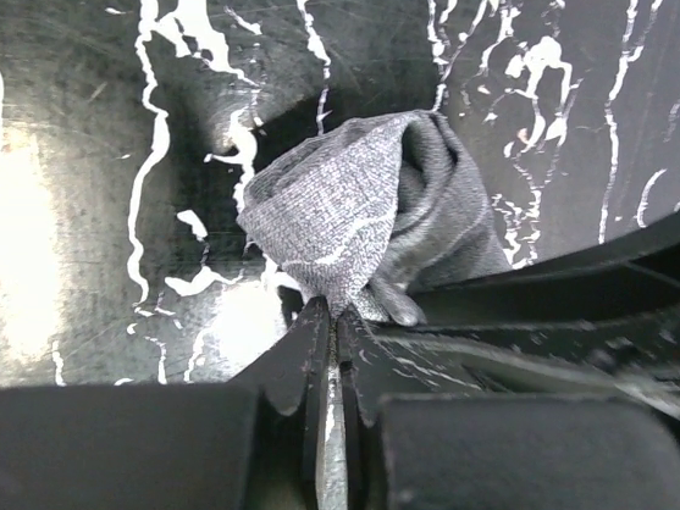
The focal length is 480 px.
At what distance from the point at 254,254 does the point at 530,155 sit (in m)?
0.117

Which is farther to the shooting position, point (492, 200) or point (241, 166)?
point (492, 200)

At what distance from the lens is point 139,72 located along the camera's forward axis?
0.438 ft

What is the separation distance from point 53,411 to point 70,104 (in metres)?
0.123

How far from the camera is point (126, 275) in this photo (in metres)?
0.152

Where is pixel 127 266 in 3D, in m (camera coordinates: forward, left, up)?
(0.151, 0.067, -0.004)

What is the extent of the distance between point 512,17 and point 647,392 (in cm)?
13.7

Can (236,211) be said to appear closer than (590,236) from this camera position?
Yes

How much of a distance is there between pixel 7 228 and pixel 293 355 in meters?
0.098

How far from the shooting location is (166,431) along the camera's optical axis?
1.47 inches

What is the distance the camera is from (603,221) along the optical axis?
22.0cm

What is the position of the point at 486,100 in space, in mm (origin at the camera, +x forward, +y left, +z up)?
(176, -55, 58)

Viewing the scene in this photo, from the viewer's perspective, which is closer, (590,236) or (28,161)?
(28,161)

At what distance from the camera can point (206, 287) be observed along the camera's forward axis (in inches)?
6.40

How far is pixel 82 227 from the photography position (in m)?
0.142

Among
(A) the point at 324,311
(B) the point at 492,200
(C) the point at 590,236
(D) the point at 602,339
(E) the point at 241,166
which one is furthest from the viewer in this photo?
(C) the point at 590,236

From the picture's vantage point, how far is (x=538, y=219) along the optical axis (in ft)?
0.673

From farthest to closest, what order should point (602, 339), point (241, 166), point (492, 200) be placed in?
point (492, 200)
point (241, 166)
point (602, 339)

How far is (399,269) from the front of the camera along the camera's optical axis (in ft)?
0.467

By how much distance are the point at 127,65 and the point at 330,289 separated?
8.5cm

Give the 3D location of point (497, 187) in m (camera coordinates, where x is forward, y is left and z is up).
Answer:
(0.191, -0.064, 0.027)

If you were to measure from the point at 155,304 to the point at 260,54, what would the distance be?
0.286 ft

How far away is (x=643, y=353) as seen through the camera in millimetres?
94
